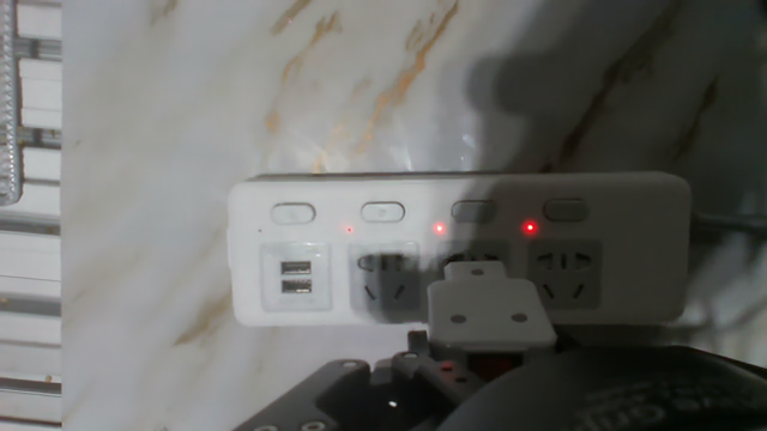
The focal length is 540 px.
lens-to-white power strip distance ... 25.0cm
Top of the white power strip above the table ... 3.3cm
